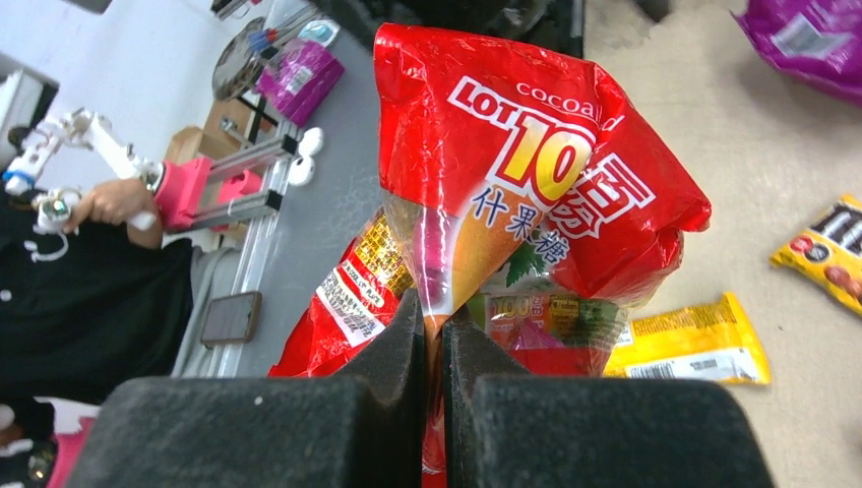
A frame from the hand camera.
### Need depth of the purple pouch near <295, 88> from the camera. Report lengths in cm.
About 74.0 centimeters.

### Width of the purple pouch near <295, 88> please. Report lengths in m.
About 0.096 meters.

